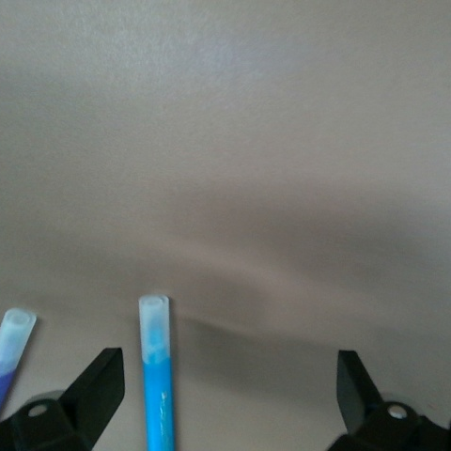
If the purple marker at (17, 323) were moved to the other side of the blue marker at (153, 305), which way would it travel in the picture, left or right? -> right
If you push the purple marker at (17, 323) toward the centre of the photo, on which side of it are you, left or right? -> left
